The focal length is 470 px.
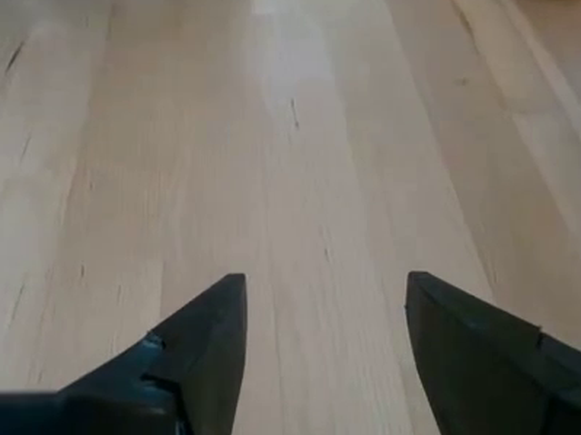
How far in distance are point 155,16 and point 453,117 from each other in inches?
7.89

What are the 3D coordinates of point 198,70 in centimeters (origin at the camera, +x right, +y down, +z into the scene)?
(-5.5, -8.7, 28.0)

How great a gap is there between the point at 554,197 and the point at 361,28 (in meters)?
0.160

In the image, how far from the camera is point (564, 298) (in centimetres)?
20.6

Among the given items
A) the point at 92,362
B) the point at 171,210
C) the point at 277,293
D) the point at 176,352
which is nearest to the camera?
the point at 176,352

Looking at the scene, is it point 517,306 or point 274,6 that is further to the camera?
point 274,6

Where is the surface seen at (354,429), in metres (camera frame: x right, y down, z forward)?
(0.023, 0.076, 0.170)

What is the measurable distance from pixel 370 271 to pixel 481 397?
0.135 metres

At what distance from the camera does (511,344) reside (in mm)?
71

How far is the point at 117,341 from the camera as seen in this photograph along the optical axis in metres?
0.183

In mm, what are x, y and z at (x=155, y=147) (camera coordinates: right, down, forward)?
(-70, -36, 243)

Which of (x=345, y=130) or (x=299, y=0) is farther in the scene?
(x=299, y=0)

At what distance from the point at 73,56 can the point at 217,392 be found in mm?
268

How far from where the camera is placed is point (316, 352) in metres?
0.186

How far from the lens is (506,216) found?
0.755 feet

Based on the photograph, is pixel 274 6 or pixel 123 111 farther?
pixel 274 6

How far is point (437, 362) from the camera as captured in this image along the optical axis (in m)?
0.089

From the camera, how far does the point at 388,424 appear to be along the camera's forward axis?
0.564ft

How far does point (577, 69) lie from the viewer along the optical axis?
0.300 metres

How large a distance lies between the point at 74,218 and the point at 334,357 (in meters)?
0.131

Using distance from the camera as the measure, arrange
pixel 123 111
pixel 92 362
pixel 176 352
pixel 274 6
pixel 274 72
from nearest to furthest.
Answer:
1. pixel 176 352
2. pixel 92 362
3. pixel 123 111
4. pixel 274 72
5. pixel 274 6

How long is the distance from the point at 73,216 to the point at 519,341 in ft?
0.648

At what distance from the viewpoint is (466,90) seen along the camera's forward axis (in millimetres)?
282
